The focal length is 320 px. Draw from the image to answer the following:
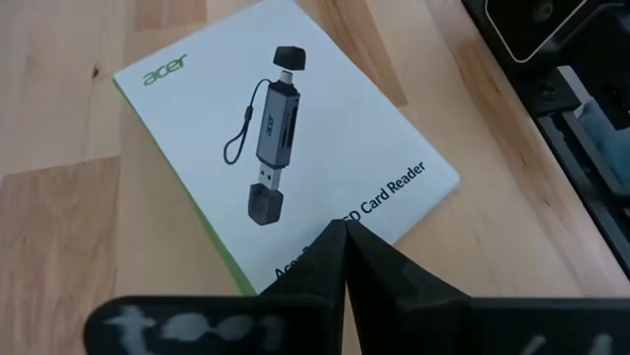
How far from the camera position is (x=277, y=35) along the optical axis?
0.127m

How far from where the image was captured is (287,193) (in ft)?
0.342

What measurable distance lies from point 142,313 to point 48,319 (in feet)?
0.348

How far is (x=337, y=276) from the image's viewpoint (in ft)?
0.221

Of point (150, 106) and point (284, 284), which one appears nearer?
point (284, 284)

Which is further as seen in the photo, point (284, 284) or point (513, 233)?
point (513, 233)

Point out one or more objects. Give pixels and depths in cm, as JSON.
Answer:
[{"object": "white card", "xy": [285, 148], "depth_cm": 10.9}, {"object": "counter", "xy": [59, 246], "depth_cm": 11.5}]

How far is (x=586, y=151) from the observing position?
0.425 feet

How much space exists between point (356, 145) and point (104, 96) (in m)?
0.113

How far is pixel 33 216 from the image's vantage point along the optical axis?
4.67 inches

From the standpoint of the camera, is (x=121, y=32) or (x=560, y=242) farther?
(x=121, y=32)

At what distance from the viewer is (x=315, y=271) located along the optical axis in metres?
0.069

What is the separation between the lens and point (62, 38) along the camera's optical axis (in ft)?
0.492

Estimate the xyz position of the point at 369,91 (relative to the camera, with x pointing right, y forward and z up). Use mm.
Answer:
(20, 121, 34)

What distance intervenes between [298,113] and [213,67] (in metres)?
0.038

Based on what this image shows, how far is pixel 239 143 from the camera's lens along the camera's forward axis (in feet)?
0.356

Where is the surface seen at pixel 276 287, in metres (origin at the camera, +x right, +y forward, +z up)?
(-0.008, 0.063, -0.021)

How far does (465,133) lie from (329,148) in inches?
2.47
